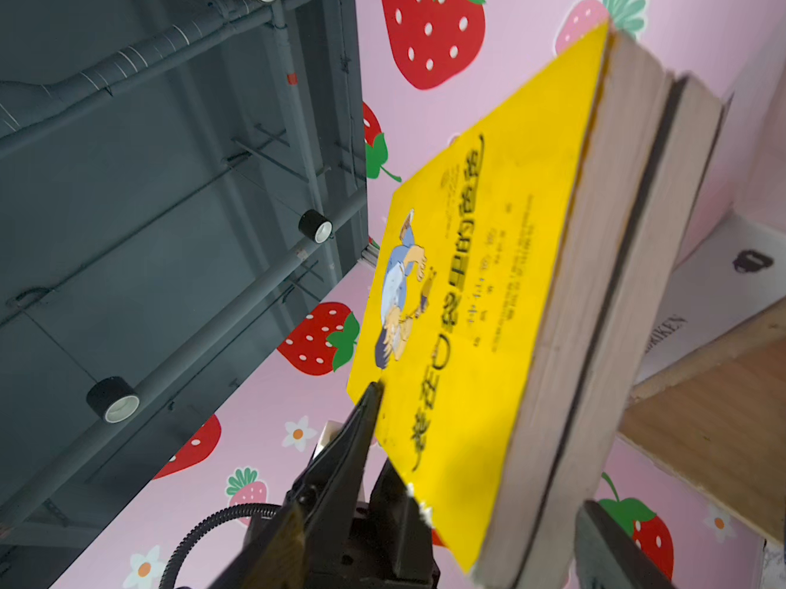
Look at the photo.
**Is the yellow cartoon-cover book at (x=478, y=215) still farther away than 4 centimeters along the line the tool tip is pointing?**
yes

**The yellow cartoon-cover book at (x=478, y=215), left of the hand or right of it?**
right

